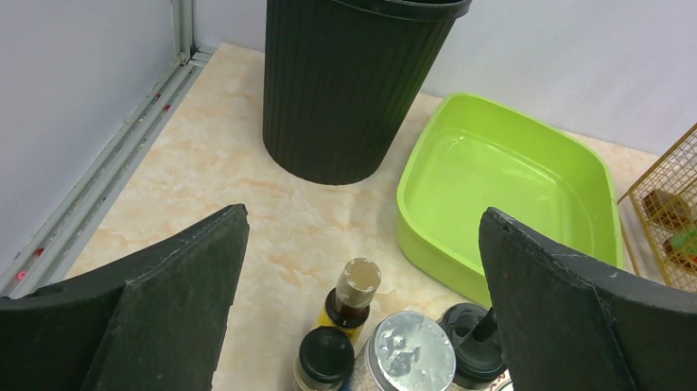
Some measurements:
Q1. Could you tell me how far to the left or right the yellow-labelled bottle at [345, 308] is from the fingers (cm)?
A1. 1.0cm to the left.

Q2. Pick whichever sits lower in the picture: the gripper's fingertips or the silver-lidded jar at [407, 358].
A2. The silver-lidded jar at [407, 358].

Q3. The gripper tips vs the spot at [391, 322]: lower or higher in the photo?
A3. Higher.

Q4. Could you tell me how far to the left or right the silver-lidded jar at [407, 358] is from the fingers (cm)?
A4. 3.1cm to the right.

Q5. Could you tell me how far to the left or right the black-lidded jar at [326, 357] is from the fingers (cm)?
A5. 2.3cm to the left.

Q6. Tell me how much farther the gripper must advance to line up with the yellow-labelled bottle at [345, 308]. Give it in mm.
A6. 33mm.

